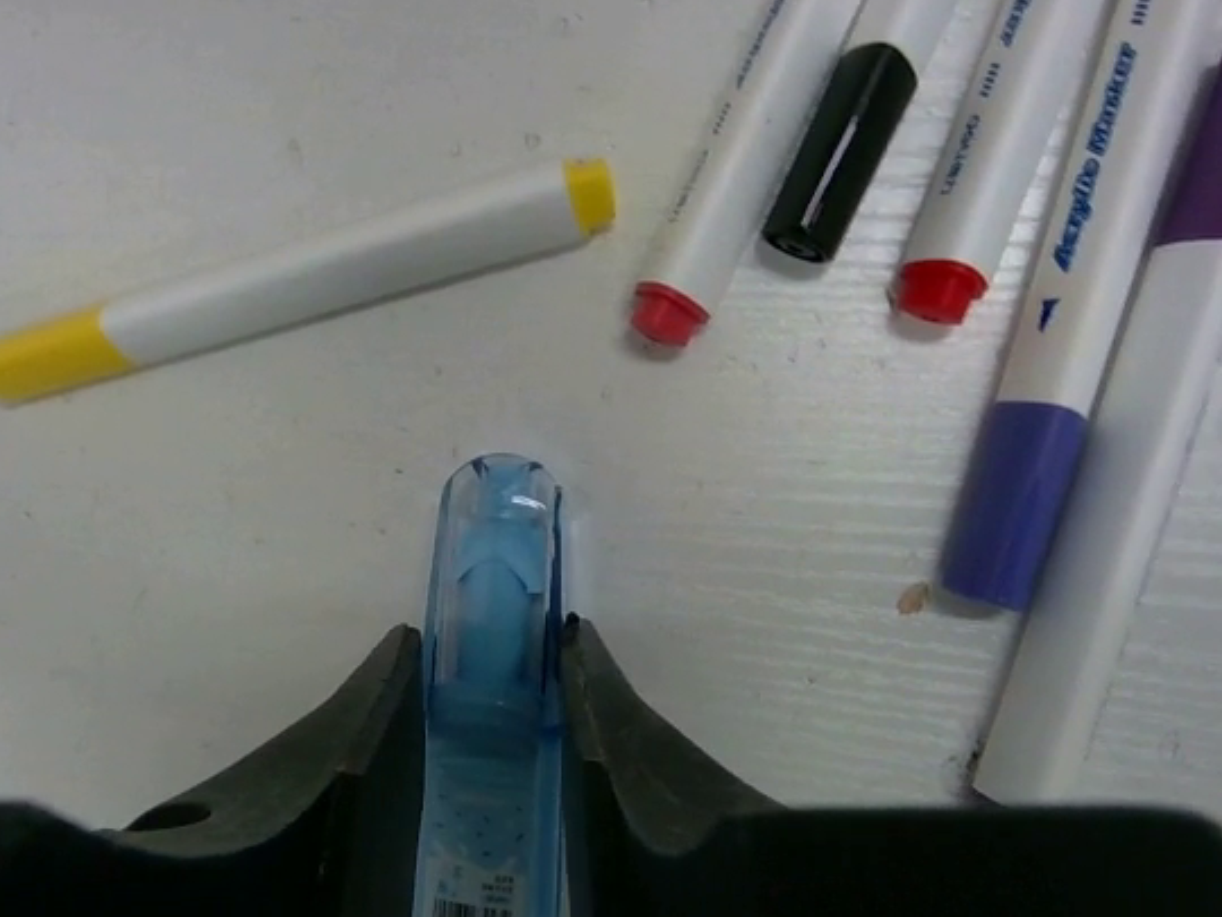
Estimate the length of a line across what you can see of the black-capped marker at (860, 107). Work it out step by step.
True span: about 1.2 cm
Opposite edges: (826, 91), (898, 125)
Span in pixels = sqrt((898 - 826)^2 + (125 - 91)^2) = 80 px
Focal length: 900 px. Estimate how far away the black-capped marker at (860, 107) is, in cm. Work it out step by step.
Distance = focal length * true span / span in pixels = 900 * 1.2 / 80 = 13.5 cm
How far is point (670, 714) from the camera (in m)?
0.151
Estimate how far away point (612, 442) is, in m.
0.150
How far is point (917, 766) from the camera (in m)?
0.143
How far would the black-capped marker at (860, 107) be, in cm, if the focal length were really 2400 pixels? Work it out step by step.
Distance = focal length * true span / span in pixels = 2400 * 1.2 / 80 = 36.0 cm
